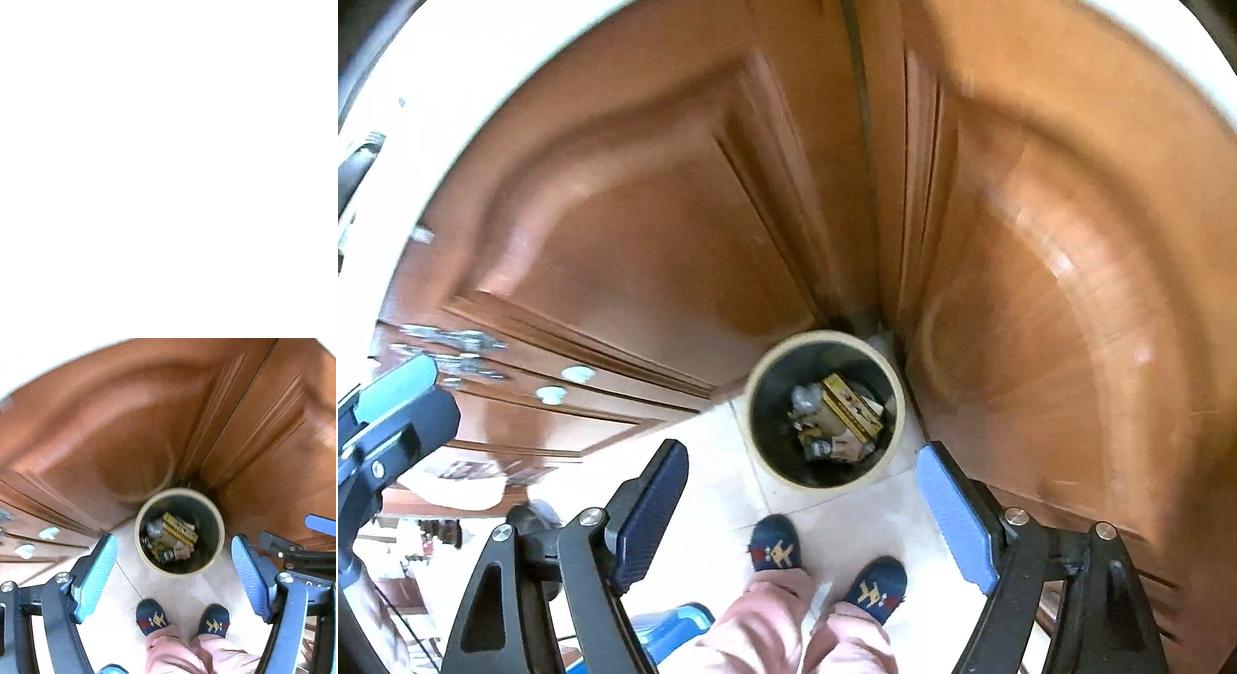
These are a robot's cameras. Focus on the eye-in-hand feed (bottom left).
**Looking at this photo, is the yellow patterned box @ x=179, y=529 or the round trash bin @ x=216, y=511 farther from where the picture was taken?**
The yellow patterned box

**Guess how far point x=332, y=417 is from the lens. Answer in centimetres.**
16.6 cm

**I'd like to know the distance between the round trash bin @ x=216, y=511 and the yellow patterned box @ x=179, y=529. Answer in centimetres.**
17.3 cm

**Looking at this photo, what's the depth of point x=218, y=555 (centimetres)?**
53.9 cm

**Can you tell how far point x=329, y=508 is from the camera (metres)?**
0.247 m

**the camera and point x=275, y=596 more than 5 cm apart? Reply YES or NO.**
YES

